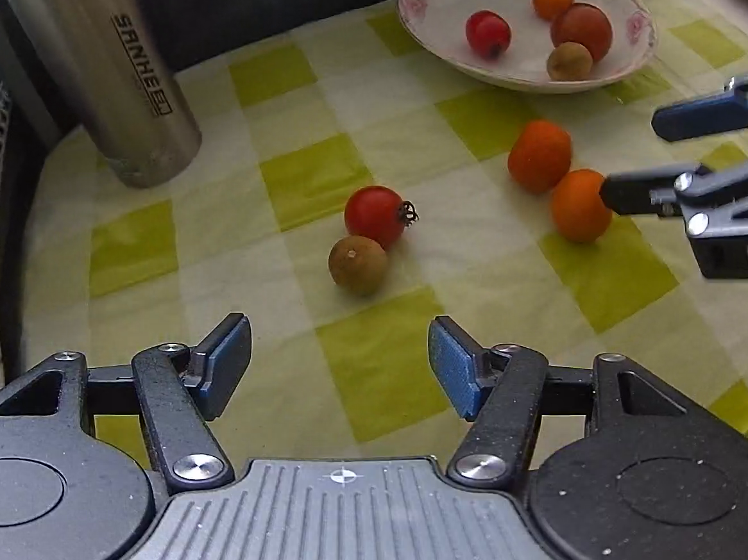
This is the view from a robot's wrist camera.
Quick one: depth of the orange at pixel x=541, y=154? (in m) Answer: 0.215 m
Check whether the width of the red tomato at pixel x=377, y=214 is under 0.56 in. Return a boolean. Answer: false
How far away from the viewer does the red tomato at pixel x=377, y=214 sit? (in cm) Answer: 21.2 cm
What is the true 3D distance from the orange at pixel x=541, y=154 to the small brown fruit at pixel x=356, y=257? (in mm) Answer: 102 mm
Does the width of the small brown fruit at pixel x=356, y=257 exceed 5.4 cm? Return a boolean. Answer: false
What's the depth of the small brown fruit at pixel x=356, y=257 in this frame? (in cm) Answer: 20.0 cm
